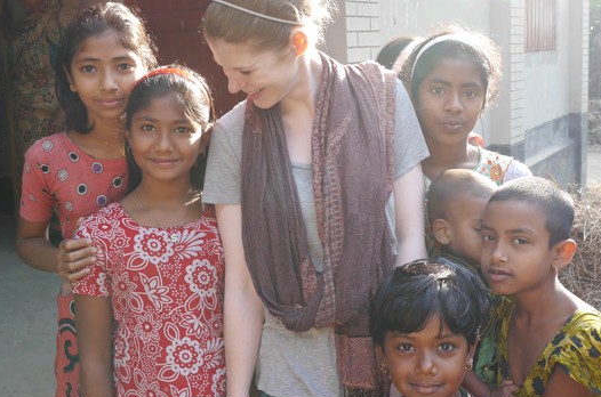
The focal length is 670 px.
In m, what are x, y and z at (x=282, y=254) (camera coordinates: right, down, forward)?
(-0.05, 0.16, 1.85)

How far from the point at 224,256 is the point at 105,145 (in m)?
0.65

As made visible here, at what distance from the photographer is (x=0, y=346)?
176 inches

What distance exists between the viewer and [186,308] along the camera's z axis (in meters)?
2.03

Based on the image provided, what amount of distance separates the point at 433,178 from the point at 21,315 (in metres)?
3.69

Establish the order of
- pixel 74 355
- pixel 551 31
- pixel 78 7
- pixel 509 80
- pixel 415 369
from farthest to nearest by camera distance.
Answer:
1. pixel 551 31
2. pixel 509 80
3. pixel 78 7
4. pixel 74 355
5. pixel 415 369

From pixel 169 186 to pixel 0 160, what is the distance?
5.34 meters

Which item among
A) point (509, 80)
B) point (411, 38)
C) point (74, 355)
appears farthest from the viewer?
point (509, 80)

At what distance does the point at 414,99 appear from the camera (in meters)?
2.33

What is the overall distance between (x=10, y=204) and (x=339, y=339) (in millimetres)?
5820

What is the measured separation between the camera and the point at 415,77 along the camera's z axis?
7.61 feet

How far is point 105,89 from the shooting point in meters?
2.24

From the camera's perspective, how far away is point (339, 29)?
13.9 feet

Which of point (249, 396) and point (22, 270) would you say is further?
point (22, 270)

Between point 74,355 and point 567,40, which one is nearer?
point 74,355

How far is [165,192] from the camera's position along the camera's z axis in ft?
7.00

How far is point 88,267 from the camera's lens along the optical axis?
78.0 inches

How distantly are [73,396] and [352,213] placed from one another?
3.92ft

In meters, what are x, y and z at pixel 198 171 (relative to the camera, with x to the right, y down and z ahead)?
(-0.33, -0.09, 2.20)

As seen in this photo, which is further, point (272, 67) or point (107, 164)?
point (107, 164)

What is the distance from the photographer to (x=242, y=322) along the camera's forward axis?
6.34 ft

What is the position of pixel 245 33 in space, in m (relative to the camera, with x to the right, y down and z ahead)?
(-0.14, -0.43, 1.76)

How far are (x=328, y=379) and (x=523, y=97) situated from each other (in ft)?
23.0
